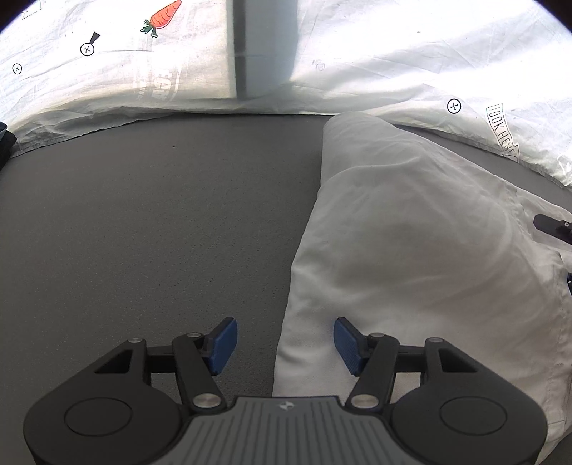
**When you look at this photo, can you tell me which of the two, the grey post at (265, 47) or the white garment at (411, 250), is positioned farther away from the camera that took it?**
the grey post

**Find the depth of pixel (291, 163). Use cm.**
around 27.2 centimeters

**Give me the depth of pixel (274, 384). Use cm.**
around 15.1 centimeters

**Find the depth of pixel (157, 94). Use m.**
around 0.312 meters

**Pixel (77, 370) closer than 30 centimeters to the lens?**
yes

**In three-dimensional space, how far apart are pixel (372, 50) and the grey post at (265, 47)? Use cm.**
around 13.6 centimeters

